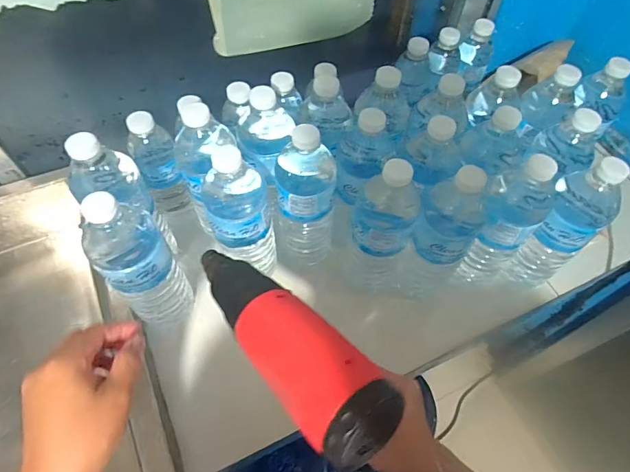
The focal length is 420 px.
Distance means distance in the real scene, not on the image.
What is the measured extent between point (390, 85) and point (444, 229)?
0.20 metres

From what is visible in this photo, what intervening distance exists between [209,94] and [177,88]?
44 millimetres

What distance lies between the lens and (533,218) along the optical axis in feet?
1.60

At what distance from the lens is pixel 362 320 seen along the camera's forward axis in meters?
0.62

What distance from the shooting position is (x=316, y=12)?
1.879ft

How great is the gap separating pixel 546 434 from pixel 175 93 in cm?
154.3

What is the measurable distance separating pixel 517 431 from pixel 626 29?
1.19 meters

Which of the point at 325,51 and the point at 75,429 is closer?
the point at 75,429

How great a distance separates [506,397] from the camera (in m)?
1.38

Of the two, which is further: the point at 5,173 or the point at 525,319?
the point at 525,319

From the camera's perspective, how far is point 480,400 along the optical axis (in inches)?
54.97

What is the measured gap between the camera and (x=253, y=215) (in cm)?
49.4

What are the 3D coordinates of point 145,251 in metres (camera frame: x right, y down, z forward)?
(-0.182, 0.017, 0.455)

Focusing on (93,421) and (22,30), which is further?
(22,30)

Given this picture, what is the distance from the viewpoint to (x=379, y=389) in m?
0.32

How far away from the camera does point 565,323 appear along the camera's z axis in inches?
42.27

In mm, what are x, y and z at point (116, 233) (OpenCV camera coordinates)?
(-202, -3, 433)

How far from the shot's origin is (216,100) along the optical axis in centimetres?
59.3

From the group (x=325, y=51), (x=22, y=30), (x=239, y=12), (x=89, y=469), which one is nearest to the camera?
(x=89, y=469)

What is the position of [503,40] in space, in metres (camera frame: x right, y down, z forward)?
(0.340, -0.353, 0.734)

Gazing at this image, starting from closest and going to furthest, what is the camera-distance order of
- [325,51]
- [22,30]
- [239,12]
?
[22,30] → [239,12] → [325,51]

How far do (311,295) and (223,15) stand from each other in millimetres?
393

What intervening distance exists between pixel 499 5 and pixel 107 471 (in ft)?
2.84
